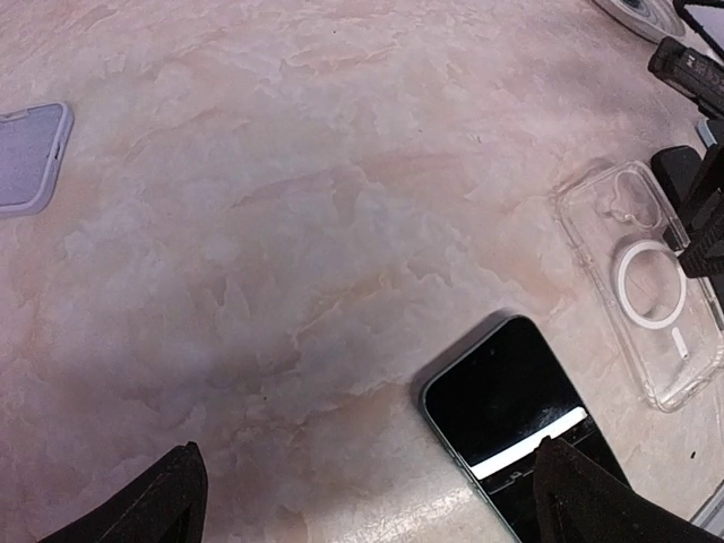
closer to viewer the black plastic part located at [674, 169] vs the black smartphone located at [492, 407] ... The black smartphone.
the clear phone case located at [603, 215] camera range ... 22.6 centimetres.
